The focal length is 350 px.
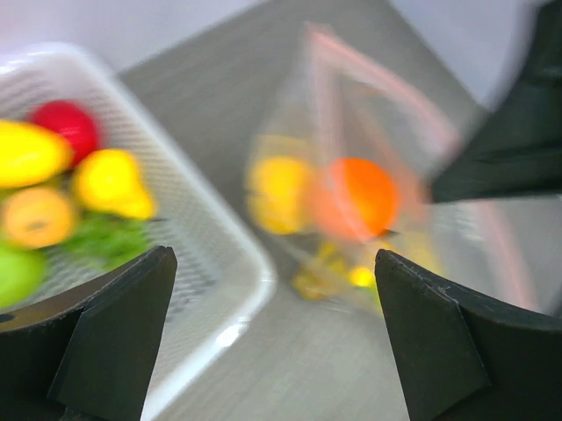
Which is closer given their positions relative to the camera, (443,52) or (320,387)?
(320,387)

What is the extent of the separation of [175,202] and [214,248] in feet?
0.237

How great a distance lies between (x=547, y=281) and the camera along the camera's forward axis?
57.0 centimetres

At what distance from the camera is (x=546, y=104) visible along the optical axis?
0.590 ft

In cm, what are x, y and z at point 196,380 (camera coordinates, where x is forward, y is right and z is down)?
(40.0, -10.0, 19.6)

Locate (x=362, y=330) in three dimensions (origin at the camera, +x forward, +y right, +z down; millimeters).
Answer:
(467, 109, 160)

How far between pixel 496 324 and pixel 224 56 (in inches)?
20.98

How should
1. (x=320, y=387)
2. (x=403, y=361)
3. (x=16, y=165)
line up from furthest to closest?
(x=320, y=387), (x=16, y=165), (x=403, y=361)

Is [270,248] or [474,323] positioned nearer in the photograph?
[474,323]

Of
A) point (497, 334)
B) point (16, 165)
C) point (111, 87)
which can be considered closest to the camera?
point (497, 334)

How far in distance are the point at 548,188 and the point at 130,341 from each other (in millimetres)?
220

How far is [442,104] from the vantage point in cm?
60.6

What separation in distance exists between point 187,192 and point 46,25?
207 mm

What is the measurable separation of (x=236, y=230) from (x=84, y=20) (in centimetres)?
26.8

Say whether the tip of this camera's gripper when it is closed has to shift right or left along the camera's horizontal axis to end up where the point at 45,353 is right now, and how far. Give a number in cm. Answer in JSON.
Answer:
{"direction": "left", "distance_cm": 4.3}

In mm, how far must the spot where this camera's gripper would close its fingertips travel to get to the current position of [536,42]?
173

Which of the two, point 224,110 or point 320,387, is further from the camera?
point 224,110

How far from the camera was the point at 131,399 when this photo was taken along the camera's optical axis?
0.105 meters

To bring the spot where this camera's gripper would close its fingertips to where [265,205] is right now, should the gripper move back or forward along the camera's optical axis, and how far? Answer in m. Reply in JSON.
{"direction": "forward", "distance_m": 0.194}

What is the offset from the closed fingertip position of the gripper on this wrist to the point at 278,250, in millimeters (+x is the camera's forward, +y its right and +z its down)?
(316, -1, 33)

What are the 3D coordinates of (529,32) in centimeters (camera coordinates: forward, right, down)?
(18.2, 13.2, -9.6)

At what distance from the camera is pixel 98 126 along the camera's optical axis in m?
0.375

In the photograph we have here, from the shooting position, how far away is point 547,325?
0.064 m

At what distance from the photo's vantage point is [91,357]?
8.3cm

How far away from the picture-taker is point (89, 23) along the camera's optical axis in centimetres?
35.8

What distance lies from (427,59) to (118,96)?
53.5cm

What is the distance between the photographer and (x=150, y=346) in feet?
0.397
